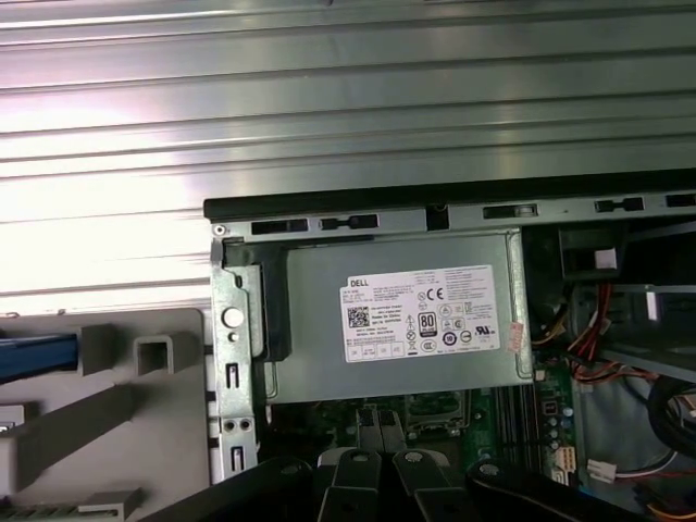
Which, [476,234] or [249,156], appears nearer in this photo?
[476,234]

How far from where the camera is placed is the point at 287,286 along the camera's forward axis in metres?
0.214

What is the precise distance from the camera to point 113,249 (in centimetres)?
37.2

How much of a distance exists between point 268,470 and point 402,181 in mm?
310

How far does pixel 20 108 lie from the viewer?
1.238 feet

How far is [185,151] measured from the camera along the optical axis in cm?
37.7

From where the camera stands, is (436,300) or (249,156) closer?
(436,300)

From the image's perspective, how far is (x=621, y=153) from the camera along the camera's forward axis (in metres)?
0.384

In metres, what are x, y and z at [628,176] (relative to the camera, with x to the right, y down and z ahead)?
(0.139, -0.045, 0.210)

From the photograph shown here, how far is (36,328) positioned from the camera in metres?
0.364

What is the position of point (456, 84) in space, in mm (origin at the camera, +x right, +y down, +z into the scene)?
(97, -164, 384)

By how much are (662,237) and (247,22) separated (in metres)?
0.370

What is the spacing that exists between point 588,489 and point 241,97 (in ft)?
1.453

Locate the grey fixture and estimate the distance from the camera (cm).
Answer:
(120, 402), 34.4 cm

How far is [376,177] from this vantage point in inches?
14.92

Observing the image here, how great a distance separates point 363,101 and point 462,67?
9.5 cm

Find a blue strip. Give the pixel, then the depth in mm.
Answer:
(33, 357), 280 mm

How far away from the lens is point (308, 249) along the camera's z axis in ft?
0.704

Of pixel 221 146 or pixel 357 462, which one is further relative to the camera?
pixel 221 146
